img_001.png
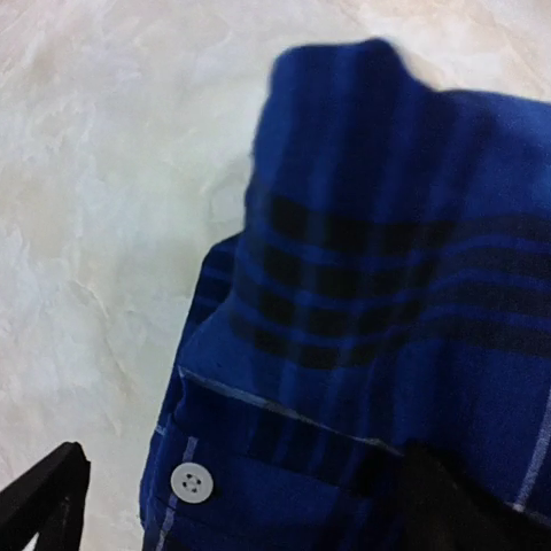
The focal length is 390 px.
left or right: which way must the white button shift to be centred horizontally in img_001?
right
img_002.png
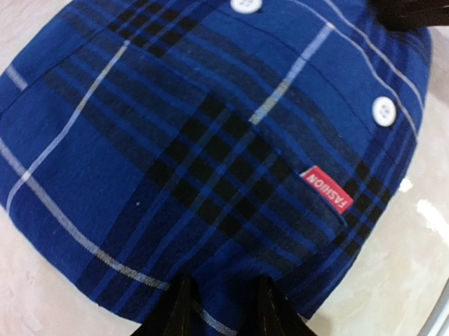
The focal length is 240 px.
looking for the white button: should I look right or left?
right
